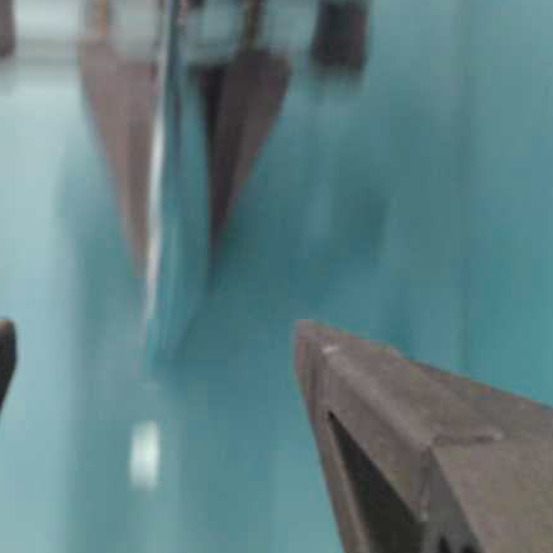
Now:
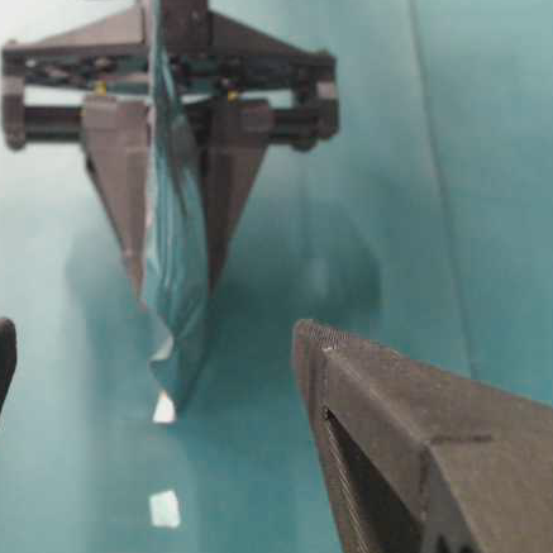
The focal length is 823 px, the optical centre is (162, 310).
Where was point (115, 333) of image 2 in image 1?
[108, 266]
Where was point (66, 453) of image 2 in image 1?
[55, 391]
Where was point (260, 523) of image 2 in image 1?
[243, 468]
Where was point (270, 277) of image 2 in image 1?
[271, 212]
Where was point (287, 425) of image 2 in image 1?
[277, 371]
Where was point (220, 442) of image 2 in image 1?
[210, 385]
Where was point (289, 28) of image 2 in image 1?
out of view
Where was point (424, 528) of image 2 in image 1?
on the gripper
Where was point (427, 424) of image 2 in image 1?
on the gripper
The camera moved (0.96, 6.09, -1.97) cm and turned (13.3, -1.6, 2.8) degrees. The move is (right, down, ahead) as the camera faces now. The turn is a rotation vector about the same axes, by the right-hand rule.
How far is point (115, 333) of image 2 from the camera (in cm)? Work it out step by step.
Match in image 1: (108, 266)
Lens distortion: small
Without the rotation = (108, 266) rotated by (-13.3, 1.6, -2.8) degrees = (133, 461)
Parallax in y = 461 - 333 = 128 px
Pixels from centre = 461 - 310 = 151 px
Depth = (focal length × move down - pixels from centre × move ahead) / parallax = (823 × 6.09 - 151 × (-1.97)) / 128 = (5012.07 - (-297.47)) / 128 = 5309.54 / 128 = 41.5 cm
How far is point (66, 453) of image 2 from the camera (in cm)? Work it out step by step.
Match in image 1: (55, 391)
Lens distortion: small
Without the rotation = (55, 391) rotated by (-13.3, 1.6, -2.8) degrees = (82, 596)
Parallax in y = 596 - 453 = 143 px
Pixels from centre = 596 - 310 = 286 px
Depth = (focal length × move down - pixels from centre × move ahead) / parallax = (823 × 6.09 - 286 × (-1.97)) / 143 = (5012.07 - (-563.42)) / 143 = 5575.49 / 143 = 39.0 cm
